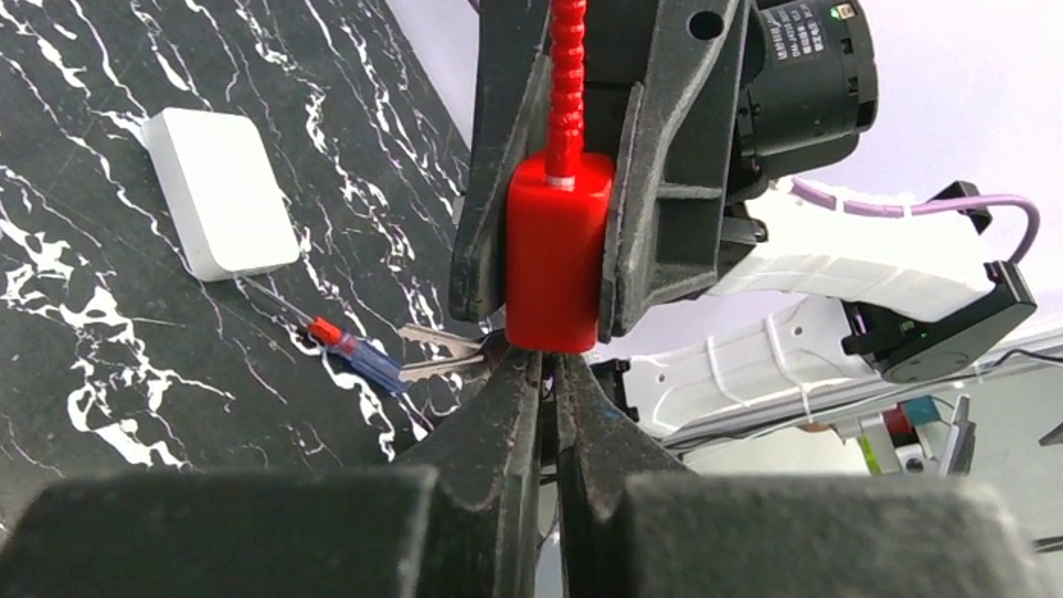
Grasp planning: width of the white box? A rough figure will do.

About 0.07m

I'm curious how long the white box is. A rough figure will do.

About 0.11m

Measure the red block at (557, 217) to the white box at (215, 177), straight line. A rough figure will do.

About 0.36m

